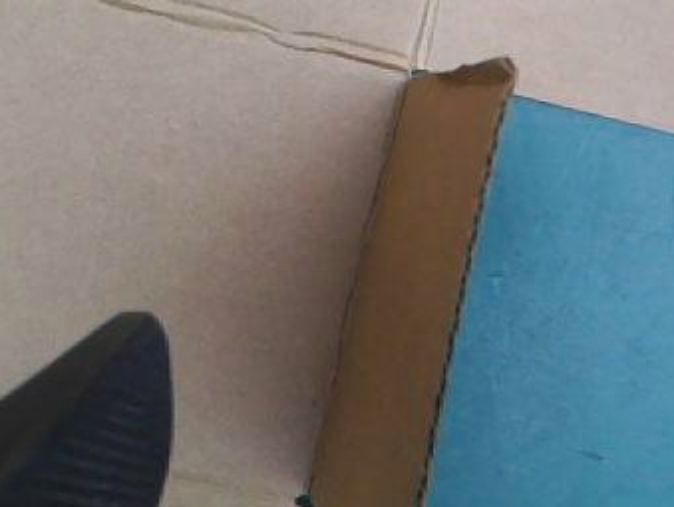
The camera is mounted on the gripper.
How far from the spot at pixel [643, 169] is the spot at pixel [146, 26]?
Options: 5.6 centimeters | 25.0 centimeters | 11.8 centimeters
-> 11.8 centimeters
Along the viewing direction, how far away is the spot at pixel [24, 277]?
Options: 37.3 centimeters | 23.1 centimeters
-> 23.1 centimeters
What's the range from the camera to the spot at pixel [24, 26]?
Options: 43.2 centimeters | 21.9 centimeters | 60.8 centimeters | 30.7 centimeters
-> 21.9 centimeters
